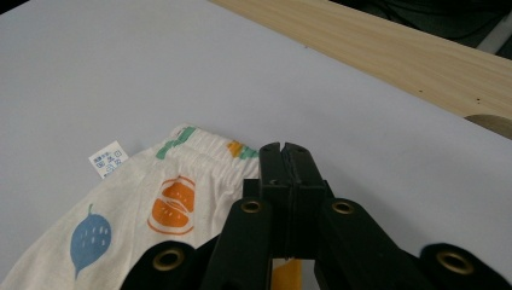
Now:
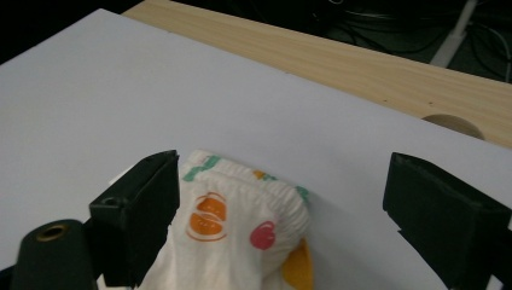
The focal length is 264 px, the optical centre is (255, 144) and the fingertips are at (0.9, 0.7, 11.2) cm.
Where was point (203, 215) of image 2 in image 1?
[169, 203]
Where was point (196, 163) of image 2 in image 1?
[172, 137]
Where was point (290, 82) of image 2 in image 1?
[310, 59]
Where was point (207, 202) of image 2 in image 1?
[175, 187]
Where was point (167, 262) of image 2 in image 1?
[123, 252]
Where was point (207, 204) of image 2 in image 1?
[175, 190]
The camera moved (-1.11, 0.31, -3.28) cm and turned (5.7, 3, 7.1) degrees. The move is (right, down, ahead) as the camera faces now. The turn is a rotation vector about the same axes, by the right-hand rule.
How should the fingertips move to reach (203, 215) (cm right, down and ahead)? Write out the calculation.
Match in image 1: (169, 203)
Lens distortion: small
Without the rotation = (169, 203) rotated by (-5.7, -3, -7.1) degrees = (161, 244)
Shift in x = 161 − 203 = -42 px
Pixels from centre = 161 − 255 = -94 px
Depth = (focal length × move right − pixels from centre × move ahead) ÷ shift = (264 × (-1.11) − (-94) × (-3.28)) ÷ (-42) = (-293.04 − 308.32) ÷ (-42) = -601.36 ÷ (-42) = 14.3 cm
Right of the camera = (x − centre x) × depth ÷ focal length = (203 − 255) × 14.3 ÷ 264 = -2.8 cm
Down from the camera = (y − centre y) × depth ÷ focal length = (215 − 144) × 14.3 ÷ 264 = 3.8 cm
From the fingertips = (right, down, depth) − fingertips = (-2.8, 3.8, 14.3) − (0.9, 0.7, 11.2) = (-3.7, 3.1, 3.1) cm
Would the fingertips close on that exact spot? no
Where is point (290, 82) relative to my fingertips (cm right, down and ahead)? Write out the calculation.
Match in image 1: (310, 59)
Lens distortion: small
Without the rotation = (310, 59) rotated by (-5.7, -3, -7.1) degrees = (286, 83)
Shift in x = 286 − 290 = -4 px, too small to triangulate
Depth ≈ 25.7 cm
Right of the camera = (x − centre x) × depth ÷ focal length = (290 − 255) × 25.7 ÷ 264 = 3.4 cm
Down from the camera = (y − centre y) × depth ÷ focal length = (82 − 144) × 25.7 ÷ 264 = -6.0 cm
From the fingertips = (right, down, depth) − fingertips = (3.4, -6.0, 25.7) − (0.9, 0.7, 11.2) = (2.5, -6.7, 14.5) cm
Would the fingertips close on that exact spot? no
